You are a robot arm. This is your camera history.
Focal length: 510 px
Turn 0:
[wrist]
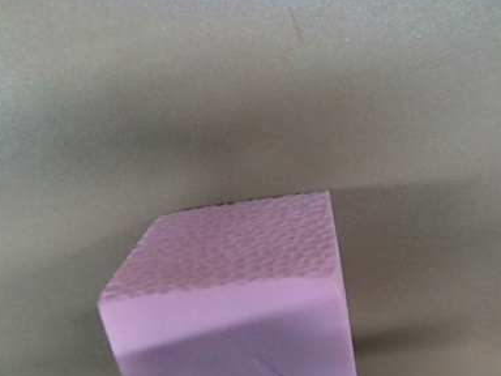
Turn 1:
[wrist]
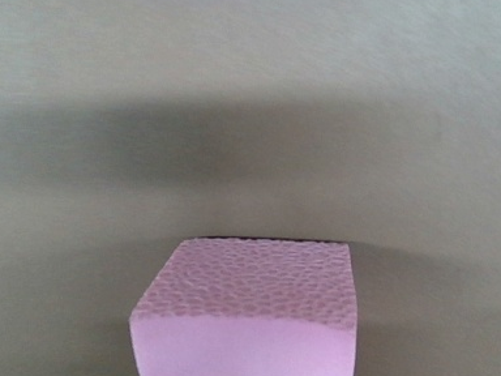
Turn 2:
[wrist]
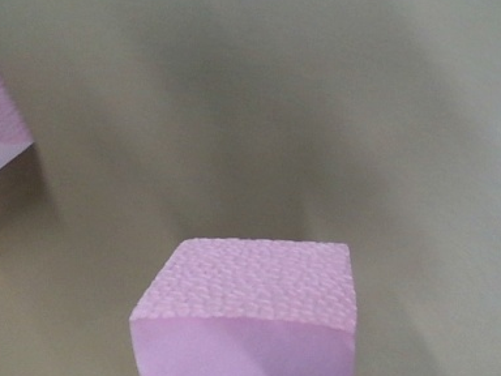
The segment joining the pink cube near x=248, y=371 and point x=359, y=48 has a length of 0.162 m.
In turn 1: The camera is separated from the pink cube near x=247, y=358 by 0.128 m.
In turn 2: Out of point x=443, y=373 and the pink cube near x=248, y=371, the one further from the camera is point x=443, y=373.
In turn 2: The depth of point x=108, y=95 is 0.286 m.
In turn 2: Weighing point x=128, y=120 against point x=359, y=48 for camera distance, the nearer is point x=359, y=48.
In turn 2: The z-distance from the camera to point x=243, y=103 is 0.259 m.
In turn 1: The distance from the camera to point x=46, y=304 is 0.207 m.
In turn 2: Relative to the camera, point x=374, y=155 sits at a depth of 0.240 m.
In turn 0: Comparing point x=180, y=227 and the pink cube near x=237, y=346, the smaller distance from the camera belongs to the pink cube near x=237, y=346.
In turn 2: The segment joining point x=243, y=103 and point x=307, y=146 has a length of 0.040 m.
